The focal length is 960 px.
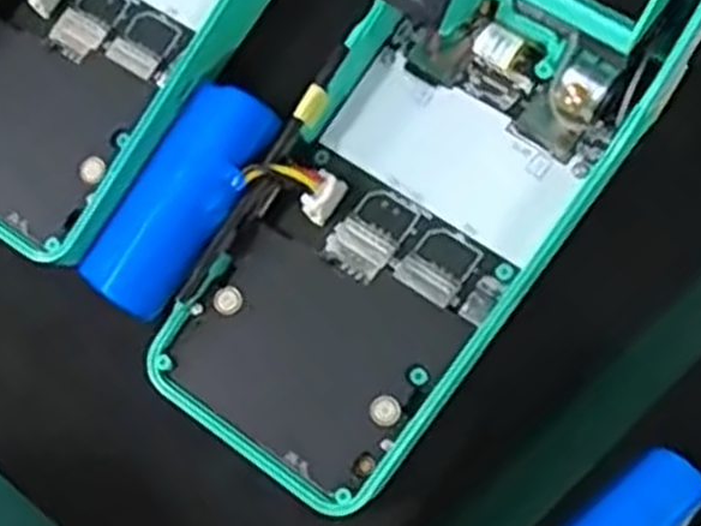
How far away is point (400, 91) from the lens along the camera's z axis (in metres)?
0.274

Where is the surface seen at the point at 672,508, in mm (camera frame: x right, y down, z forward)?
(84, 66, 261)

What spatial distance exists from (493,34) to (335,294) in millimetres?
78

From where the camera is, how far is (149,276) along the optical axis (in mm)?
257

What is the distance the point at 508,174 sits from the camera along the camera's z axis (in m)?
0.263

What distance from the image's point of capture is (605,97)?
0.793 ft

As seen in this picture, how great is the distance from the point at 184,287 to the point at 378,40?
0.087 metres

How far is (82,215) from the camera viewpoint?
26.8 cm

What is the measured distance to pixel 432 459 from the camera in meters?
0.258

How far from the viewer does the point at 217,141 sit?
0.855 ft

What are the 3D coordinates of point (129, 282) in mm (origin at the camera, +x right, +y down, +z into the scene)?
(-61, 6, 255)

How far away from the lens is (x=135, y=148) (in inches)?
10.65

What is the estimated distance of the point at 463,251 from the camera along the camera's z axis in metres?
0.260

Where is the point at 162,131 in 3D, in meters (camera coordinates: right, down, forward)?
(-0.055, -0.037, 0.275)
